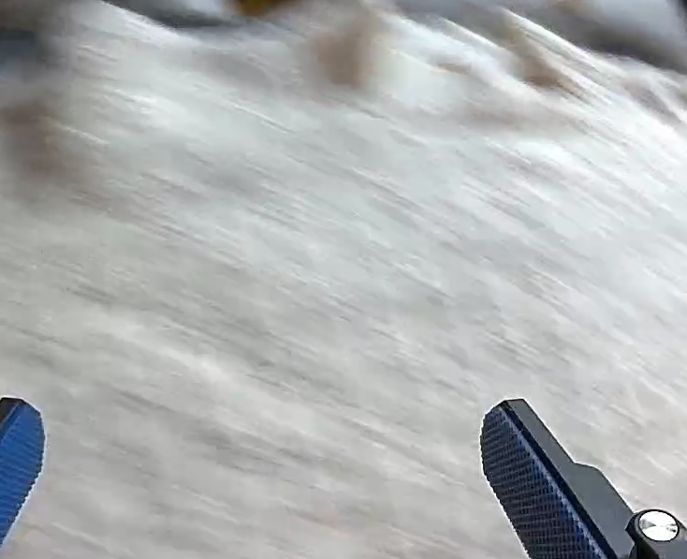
Who is nearer to the camera, the spot at (352, 79) or the spot at (165, 297)?
Answer: spot at (165, 297)
How far would I have to move to get from the sweater @ (308, 329) to the spot at (122, 345) in a straight line, in centimeters? Number only.
Answer: 5.1
Determine whether the spot at (403, 506) is positioned farther from the camera than the sweater @ (308, 329).
Answer: no
